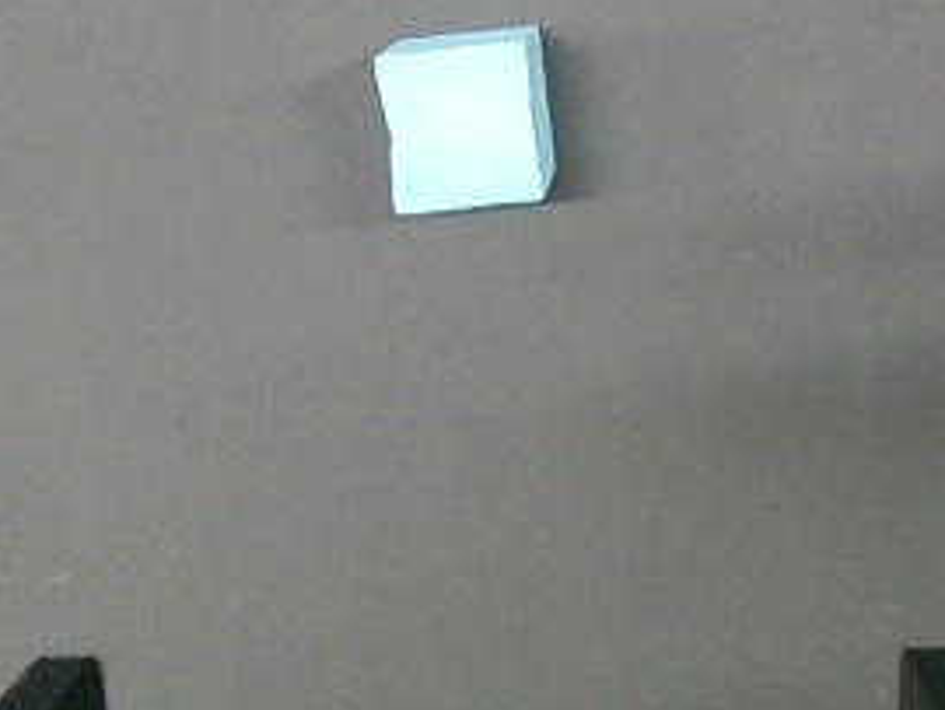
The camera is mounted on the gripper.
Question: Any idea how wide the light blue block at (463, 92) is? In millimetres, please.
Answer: It measures about 62 millimetres.

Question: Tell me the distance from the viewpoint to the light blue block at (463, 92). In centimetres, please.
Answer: Somewhere near 51.6 centimetres.

